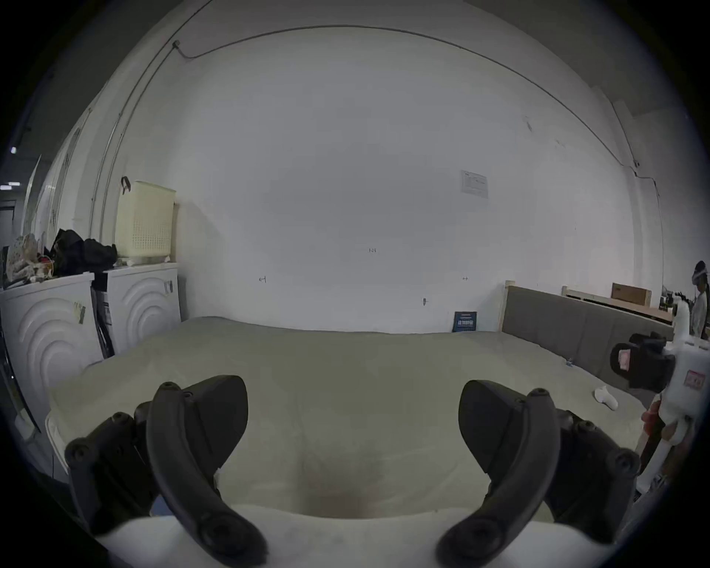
What's the z-distance of the spot at pixel 460,115 from the camera? No need to be exact.
Roughly 1.09 m.

Camera distance of the spot at pixel 336,449? No need to be exact.
Roughly 0.36 m.

I need to know which is nearer the camera, the spot at pixel 229,131 or the spot at pixel 412,395.
The spot at pixel 412,395.

What's the 3D distance the spot at pixel 460,115 to the spot at pixel 349,274? No need to be exact.
Roughly 1.44 m.

